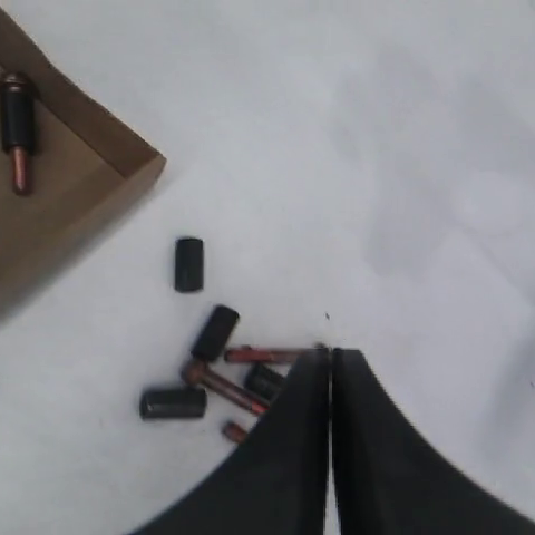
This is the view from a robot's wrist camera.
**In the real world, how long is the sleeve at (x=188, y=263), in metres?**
0.036 m

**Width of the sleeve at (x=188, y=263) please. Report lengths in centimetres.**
1.7 cm

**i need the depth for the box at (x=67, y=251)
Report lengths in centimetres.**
29.4 cm

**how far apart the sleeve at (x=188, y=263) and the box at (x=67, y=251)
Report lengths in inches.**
2.7 in

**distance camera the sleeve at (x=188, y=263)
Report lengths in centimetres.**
33.7 cm

